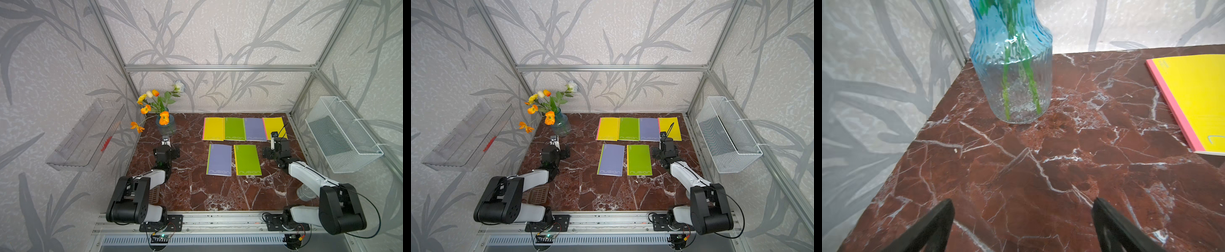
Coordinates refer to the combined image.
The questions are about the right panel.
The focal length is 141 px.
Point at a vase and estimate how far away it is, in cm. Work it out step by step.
Location: (1013, 82)
Opposite edges: (972, 62), (1051, 62)
Size in the image = 1051 - 972 = 79 px
True size ≈ 11.1 cm
Depth = focal length * true size / size in the image = 141 * 11.1 / 79 = 19.8 cm
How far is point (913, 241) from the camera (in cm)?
6.3
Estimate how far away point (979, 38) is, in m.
0.182
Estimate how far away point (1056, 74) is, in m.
0.327
